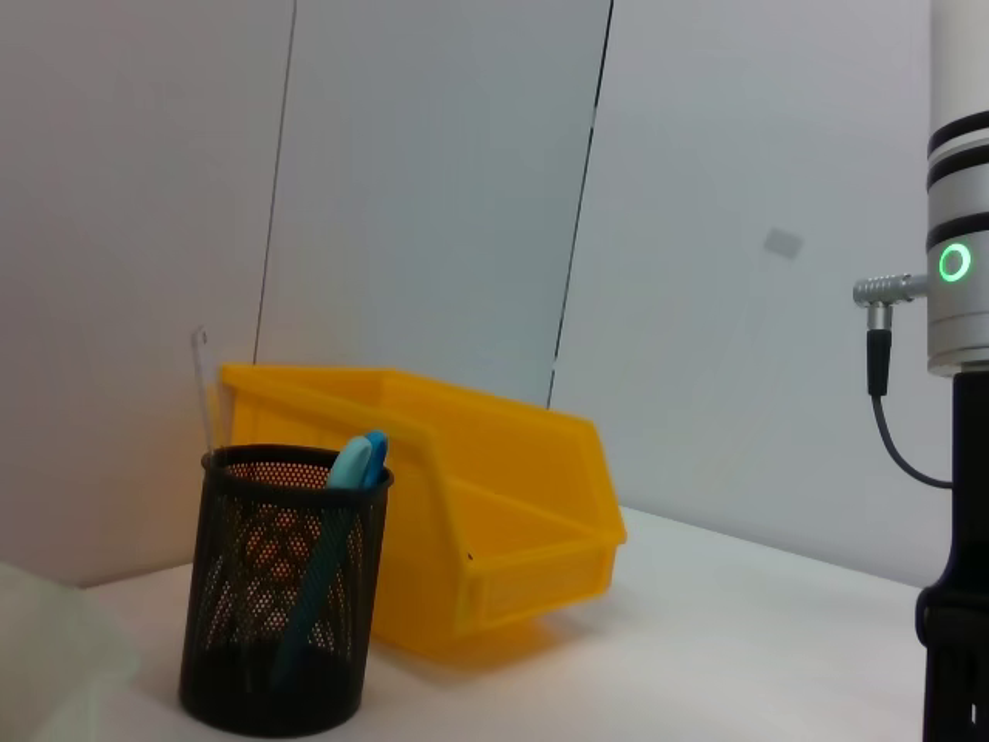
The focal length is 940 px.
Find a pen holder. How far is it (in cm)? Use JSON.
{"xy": [275, 653], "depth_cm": 38.5}
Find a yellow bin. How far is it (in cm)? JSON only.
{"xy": [506, 532], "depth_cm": 58.6}
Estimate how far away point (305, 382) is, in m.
0.614
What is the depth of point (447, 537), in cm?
45.2
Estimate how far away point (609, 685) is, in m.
0.490
